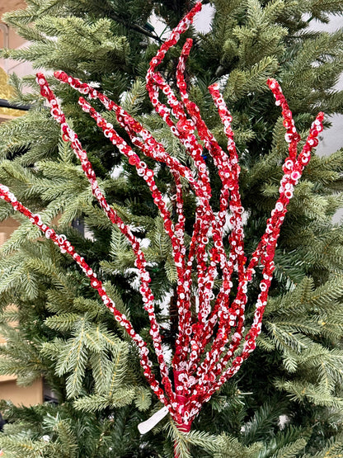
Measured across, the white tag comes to 1.3 cm.
